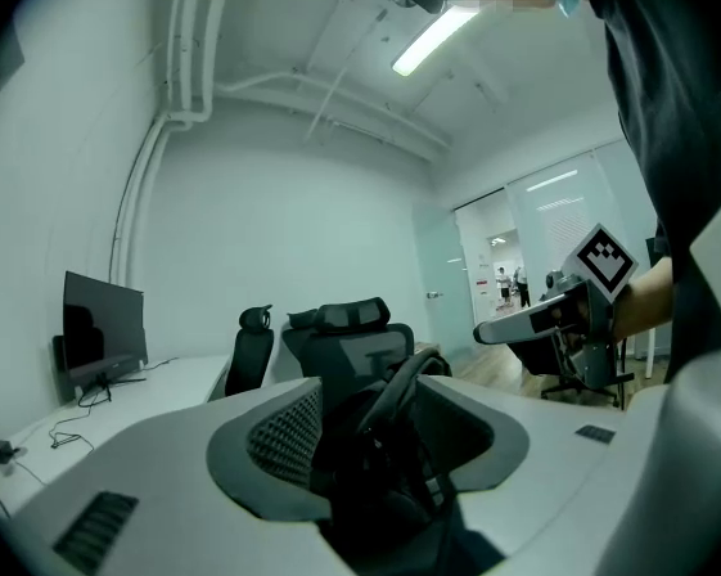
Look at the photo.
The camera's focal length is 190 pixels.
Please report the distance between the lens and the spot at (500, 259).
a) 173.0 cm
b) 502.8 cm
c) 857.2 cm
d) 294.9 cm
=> d
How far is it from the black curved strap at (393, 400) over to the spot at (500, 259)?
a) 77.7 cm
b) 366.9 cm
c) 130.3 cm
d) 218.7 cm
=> b
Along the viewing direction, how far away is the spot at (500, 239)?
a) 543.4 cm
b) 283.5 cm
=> b
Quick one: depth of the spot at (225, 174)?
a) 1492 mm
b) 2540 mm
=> a
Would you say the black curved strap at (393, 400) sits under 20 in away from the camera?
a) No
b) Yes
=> b
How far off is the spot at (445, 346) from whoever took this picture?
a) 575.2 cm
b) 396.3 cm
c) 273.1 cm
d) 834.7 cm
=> c
